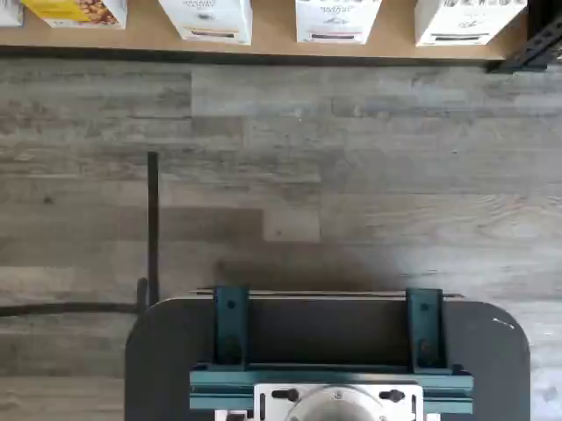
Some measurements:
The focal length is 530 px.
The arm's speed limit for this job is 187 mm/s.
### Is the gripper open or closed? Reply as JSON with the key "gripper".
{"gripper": "open"}

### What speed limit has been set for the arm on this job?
The arm's speed limit is 187 mm/s.

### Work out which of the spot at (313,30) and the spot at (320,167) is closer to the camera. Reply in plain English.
Should be the spot at (313,30).

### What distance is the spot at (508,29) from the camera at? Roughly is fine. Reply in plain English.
I'd say 36 inches.

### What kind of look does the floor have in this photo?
Grey-brown wood planks

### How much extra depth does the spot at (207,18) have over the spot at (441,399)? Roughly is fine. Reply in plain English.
9 inches farther.

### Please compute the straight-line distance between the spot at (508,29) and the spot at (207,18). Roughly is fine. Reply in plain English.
Best guess: 20 inches.

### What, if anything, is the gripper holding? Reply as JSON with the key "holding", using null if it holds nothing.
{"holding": null}

